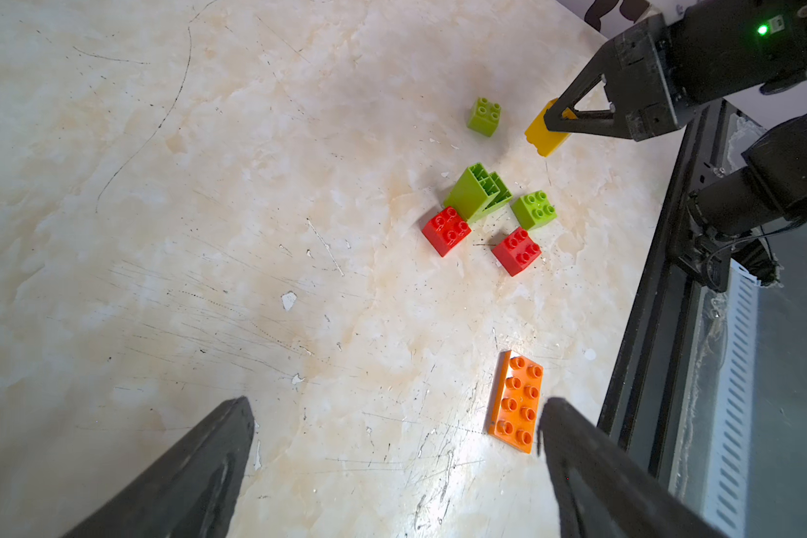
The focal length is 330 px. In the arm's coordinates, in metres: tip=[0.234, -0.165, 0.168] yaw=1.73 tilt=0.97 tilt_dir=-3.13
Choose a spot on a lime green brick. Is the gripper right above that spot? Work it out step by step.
Lime green brick: pixel (475, 189)
Where the gripper would land: (341, 418)
Offset right in the image ≈ 0.102 m
Offset up in the image ≈ 0.168 m
Image right, in the arm's axes = (cos(yaw), sin(yaw)) = (cos(1.73), sin(1.73)) = (-0.159, 0.987)
Image up, in the arm's axes = (-sin(yaw), cos(yaw)) = (-0.987, -0.159)
Move = offset right · image right + offset up · image up = 0.102 · (-0.159, 0.987) + 0.168 · (-0.987, -0.159) = (-0.182, 0.074) m
New position = tip + move = (0.234, -0.165) + (-0.182, 0.074) = (0.052, -0.091) m
Distance to move = √((-0.182)² + 0.074²) = 0.196 m
Lined up (within 0.02 m)? 0.196 ≥ 0.02, so no
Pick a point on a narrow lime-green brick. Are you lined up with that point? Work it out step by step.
Narrow lime-green brick: pixel (534, 211)
Where the gripper would land: (341, 418)
Offset right in the image ≈ 0.181 m
Offset up in the image ≈ 0.175 m
Image right, in the arm's axes = (cos(yaw), sin(yaw)) = (cos(1.73), sin(1.73)) = (-0.159, 0.987)
Image up, in the arm's axes = (-sin(yaw), cos(yaw)) = (-0.987, -0.159)
Move = offset right · image right + offset up · image up = 0.181 · (-0.159, 0.987) + 0.175 · (-0.987, -0.159) = (-0.202, 0.151) m
New position = tip + move = (0.234, -0.165) + (-0.202, 0.151) = (0.032, -0.014) m
Distance to move = √((-0.202)² + 0.151²) = 0.252 m
Lined up (within 0.02 m)? 0.252 ≥ 0.02, so no
